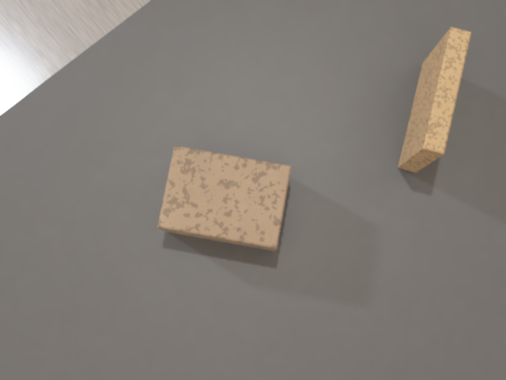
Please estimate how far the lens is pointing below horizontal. about 81 degrees
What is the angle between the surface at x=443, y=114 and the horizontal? about 0 degrees
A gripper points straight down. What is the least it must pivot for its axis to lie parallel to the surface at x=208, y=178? about 90 degrees
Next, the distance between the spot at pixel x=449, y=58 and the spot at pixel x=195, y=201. about 14.4 cm
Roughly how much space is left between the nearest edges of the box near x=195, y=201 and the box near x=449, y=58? about 6.2 cm
